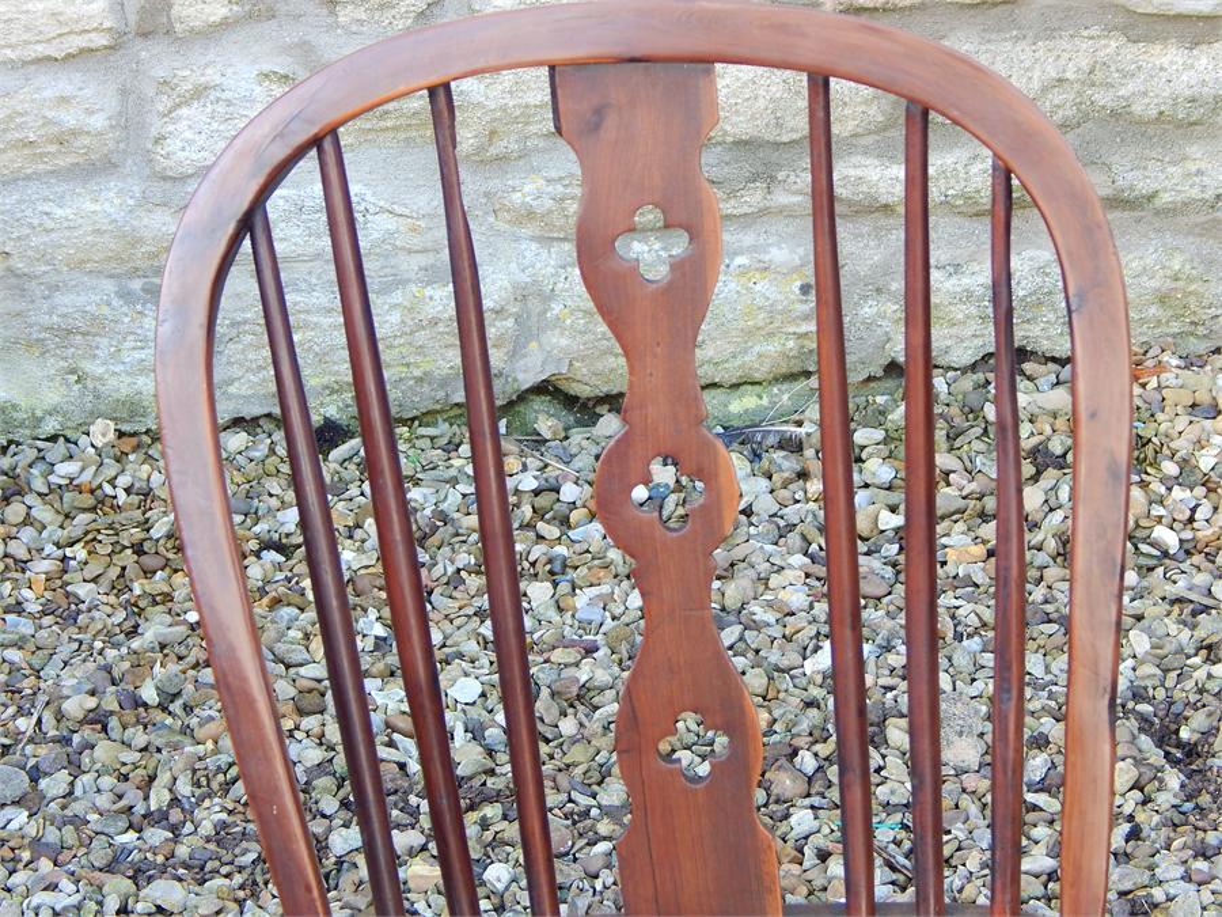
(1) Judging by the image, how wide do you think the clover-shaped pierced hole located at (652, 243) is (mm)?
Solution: I'd estimate 34 millimeters.
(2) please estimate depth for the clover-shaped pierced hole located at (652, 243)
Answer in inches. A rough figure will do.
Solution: It's roughly 39 inches from the lens.
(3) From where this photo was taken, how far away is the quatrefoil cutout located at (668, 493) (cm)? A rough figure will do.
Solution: It's about 100 centimeters away.
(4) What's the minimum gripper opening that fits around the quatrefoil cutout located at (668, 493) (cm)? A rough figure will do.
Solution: That'd be about 3 centimeters.
